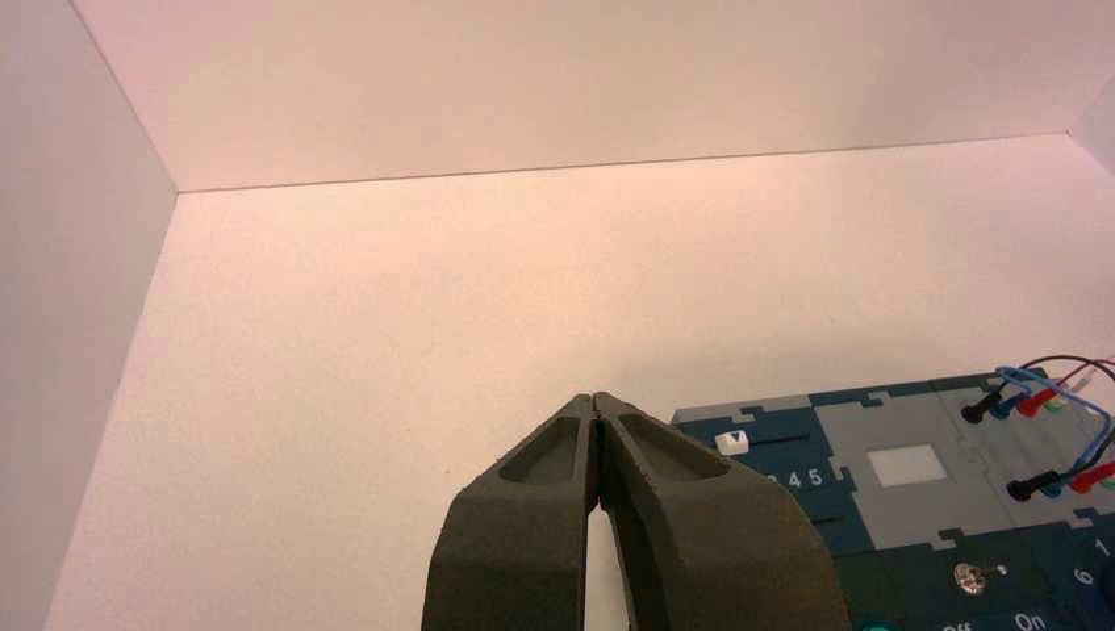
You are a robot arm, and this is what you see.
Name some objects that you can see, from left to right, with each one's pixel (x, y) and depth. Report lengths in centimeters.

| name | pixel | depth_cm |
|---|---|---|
| black banana plug | [973, 413] | 40.0 |
| black banana plug | [1020, 490] | 36.8 |

